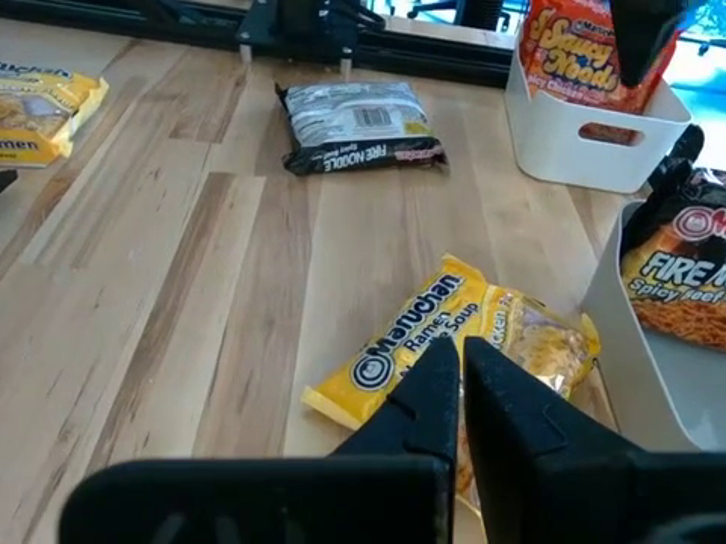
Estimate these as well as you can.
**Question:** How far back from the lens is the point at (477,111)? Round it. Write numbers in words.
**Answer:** Fifty-three centimetres.

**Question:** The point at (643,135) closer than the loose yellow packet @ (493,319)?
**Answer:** No.

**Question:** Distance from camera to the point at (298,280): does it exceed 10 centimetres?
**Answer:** Yes.

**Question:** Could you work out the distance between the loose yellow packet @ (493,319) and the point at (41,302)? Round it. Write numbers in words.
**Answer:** Twenty-six centimetres.

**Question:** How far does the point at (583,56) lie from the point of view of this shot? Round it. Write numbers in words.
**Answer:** Forty-two centimetres.

